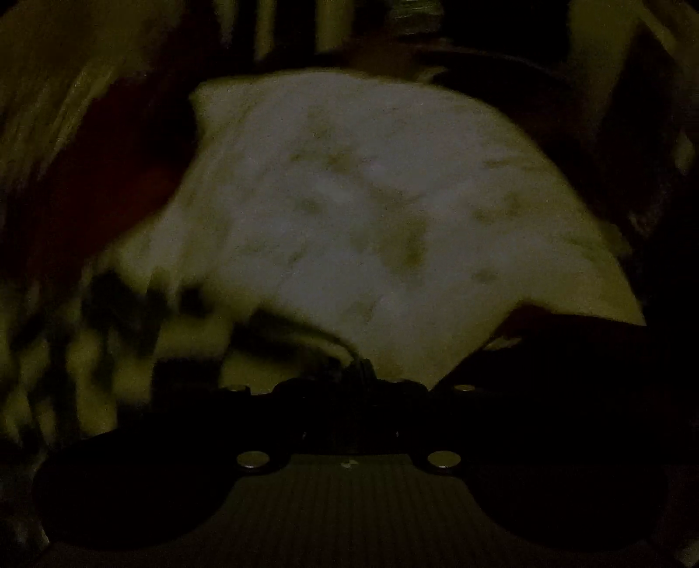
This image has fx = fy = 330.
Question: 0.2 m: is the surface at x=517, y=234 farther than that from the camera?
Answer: Yes.

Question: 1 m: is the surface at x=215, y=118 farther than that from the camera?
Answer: No.

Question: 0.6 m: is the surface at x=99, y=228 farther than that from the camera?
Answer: No.

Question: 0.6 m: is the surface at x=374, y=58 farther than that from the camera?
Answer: Yes.

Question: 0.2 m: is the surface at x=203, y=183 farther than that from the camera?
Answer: Yes.

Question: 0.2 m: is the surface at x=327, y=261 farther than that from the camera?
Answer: Yes.

